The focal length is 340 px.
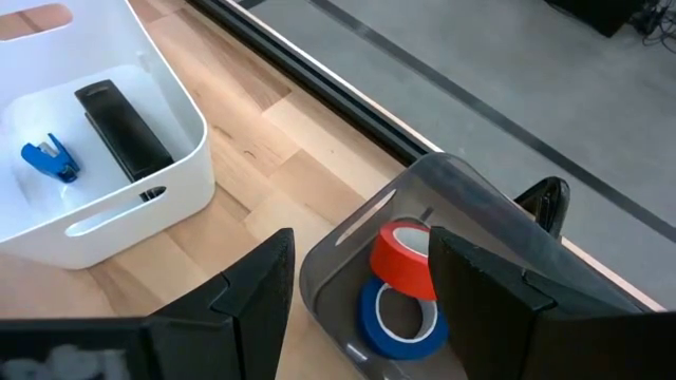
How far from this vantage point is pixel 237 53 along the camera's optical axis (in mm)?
361

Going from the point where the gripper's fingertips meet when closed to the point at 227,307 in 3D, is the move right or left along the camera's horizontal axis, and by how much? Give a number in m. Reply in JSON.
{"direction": "left", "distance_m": 0.029}

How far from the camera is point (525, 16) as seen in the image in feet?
6.587

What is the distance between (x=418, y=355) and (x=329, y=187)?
5.78 inches

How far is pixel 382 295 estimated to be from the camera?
0.819 ft

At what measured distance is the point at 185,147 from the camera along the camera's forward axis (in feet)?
0.968

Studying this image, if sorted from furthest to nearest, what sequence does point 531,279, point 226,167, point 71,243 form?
1. point 226,167
2. point 71,243
3. point 531,279

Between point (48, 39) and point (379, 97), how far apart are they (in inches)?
54.51

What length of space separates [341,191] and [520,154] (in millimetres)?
1456

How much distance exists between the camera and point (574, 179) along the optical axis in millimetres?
1467

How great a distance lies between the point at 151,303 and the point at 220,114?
0.172 metres

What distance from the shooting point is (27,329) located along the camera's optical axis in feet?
0.112

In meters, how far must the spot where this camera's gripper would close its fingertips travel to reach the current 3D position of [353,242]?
0.168

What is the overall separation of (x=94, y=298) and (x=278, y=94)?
0.228 m

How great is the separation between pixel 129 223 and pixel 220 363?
0.208 metres

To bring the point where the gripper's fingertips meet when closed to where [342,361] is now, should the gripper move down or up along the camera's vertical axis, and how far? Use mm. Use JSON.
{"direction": "down", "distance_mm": 99}

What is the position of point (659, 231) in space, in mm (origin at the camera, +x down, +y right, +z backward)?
(170, 1324, -1387)

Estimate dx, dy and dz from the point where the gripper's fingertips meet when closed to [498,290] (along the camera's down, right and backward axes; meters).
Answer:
(0.002, 0.022, 0.040)

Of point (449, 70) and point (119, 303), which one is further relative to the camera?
point (449, 70)

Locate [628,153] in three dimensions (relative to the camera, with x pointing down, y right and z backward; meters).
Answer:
(-0.170, 1.368, -1.581)

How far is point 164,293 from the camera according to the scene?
24.0 centimetres

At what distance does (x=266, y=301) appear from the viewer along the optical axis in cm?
7.4

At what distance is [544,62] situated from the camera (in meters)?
1.827

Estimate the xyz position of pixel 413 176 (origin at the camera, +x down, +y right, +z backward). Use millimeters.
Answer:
(-9, 54, -236)

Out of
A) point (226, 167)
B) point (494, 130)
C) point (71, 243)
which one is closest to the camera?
point (71, 243)

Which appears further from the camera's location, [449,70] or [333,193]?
[449,70]

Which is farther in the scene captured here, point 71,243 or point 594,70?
point 594,70
